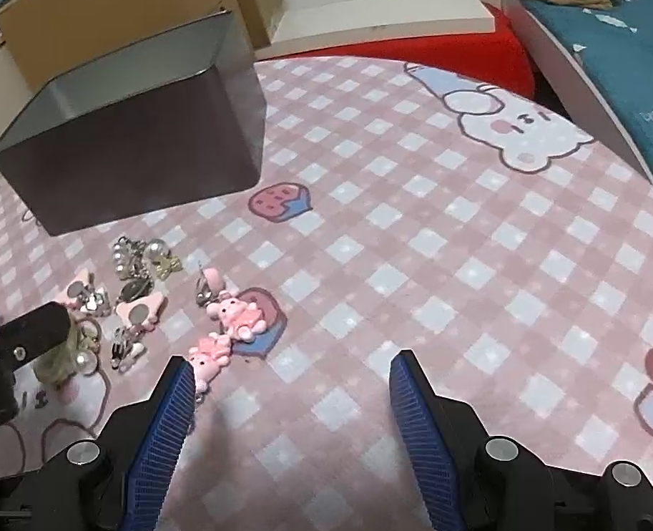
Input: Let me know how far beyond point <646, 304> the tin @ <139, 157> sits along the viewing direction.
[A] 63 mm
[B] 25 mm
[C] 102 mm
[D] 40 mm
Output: A
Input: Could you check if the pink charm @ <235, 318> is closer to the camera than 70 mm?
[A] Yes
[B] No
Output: B
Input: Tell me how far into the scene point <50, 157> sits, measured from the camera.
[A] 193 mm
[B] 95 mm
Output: A
